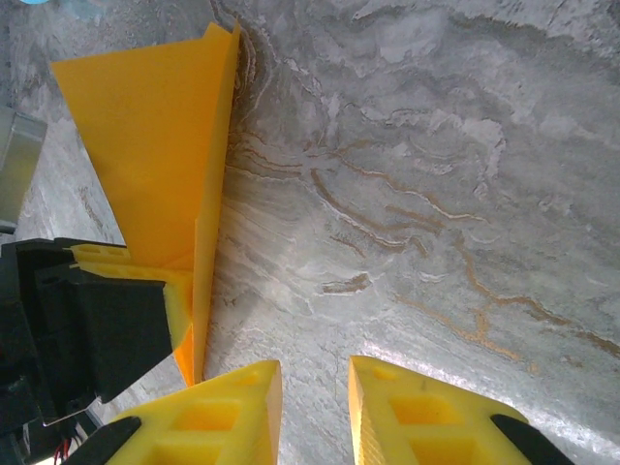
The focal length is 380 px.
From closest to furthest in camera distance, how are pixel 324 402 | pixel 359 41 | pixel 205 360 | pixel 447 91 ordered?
pixel 447 91
pixel 359 41
pixel 324 402
pixel 205 360

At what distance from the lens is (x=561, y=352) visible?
102 millimetres

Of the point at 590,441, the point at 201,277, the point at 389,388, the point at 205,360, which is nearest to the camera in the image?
the point at 389,388

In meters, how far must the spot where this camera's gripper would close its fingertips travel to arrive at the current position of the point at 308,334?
0.07

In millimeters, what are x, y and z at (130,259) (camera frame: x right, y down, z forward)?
(-92, 13, 191)

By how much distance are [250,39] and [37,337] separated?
15.9 cm

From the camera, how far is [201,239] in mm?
186

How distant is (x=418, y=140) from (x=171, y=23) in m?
0.19

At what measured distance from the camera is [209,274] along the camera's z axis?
20.7 cm

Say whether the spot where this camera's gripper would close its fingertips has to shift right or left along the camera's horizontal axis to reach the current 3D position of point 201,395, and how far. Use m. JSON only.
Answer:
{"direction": "left", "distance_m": 0.022}

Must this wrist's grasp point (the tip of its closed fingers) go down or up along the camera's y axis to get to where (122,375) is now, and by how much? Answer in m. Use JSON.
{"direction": "down", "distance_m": 0.027}

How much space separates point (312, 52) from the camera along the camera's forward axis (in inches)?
6.21

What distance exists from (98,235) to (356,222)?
28.6 cm

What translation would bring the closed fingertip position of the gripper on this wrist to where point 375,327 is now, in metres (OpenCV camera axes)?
(0.023, 0.000, 0.049)

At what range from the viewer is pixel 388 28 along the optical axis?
5.23 inches

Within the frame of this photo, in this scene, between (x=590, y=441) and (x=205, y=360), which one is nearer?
(x=590, y=441)

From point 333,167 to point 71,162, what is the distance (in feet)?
1.14

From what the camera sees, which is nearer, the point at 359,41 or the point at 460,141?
the point at 460,141

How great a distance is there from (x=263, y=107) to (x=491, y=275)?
0.13 metres

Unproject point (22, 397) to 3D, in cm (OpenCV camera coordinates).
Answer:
(-9.9, 5.6, 12.8)

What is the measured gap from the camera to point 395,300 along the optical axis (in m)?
0.14

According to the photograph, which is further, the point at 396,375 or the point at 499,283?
the point at 499,283

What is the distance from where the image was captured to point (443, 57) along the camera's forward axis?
120mm

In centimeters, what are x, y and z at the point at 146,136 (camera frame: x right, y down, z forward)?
(-7.7, -4.5, 17.5)

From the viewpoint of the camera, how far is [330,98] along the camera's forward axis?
15.2cm

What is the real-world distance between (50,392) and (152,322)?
4.4cm

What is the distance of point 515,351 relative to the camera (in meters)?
0.11
